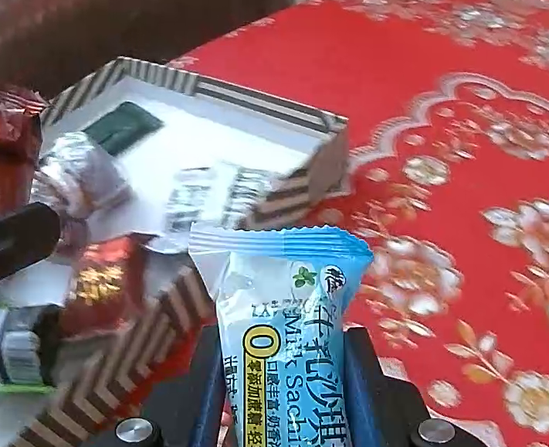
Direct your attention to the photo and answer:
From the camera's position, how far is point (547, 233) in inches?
9.21

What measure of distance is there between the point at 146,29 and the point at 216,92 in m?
0.381

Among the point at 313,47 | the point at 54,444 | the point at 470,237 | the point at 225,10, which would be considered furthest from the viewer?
the point at 225,10

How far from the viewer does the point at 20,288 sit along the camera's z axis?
0.250m

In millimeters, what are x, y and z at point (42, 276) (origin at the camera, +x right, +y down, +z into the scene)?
(-136, 31, 255)

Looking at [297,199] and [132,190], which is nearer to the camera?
[297,199]

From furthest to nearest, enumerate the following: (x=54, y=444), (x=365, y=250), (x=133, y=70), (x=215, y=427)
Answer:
(x=133, y=70) → (x=54, y=444) → (x=365, y=250) → (x=215, y=427)

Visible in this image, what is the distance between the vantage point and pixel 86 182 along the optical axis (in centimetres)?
25.5

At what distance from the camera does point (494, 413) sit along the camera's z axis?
0.567ft

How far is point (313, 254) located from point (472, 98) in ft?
0.912

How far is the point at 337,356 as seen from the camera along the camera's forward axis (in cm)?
10.1

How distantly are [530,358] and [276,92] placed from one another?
0.878ft

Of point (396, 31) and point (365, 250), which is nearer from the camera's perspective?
point (365, 250)

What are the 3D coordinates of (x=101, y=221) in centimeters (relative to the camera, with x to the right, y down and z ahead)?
(-10.7, -0.1, 28.1)

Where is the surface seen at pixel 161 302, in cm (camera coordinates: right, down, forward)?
(-4.7, 3.3, 19.1)

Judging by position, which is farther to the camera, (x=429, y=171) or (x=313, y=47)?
(x=313, y=47)

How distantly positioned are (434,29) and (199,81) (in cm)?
25.2

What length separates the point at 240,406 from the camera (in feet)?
0.315

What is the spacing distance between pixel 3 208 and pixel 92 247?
95 millimetres

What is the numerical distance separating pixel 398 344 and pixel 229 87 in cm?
19.8

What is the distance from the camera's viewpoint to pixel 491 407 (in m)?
0.175

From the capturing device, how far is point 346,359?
0.101 m

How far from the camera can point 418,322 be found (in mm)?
209
